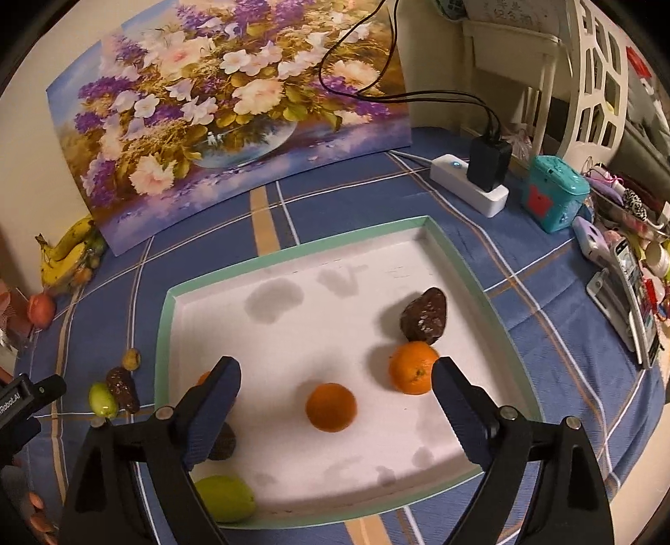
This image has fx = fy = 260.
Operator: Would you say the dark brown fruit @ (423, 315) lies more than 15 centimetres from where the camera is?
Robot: yes
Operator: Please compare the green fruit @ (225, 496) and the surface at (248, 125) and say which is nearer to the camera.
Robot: the green fruit @ (225, 496)
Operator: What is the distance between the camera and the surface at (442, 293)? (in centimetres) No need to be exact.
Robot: 20 centimetres
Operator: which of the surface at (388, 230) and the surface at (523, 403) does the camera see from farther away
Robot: the surface at (388, 230)
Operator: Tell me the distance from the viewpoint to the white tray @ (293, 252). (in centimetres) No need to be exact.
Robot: 25 centimetres
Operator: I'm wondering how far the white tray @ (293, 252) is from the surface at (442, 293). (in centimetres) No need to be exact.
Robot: 14 centimetres
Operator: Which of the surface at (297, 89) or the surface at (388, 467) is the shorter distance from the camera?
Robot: the surface at (388, 467)
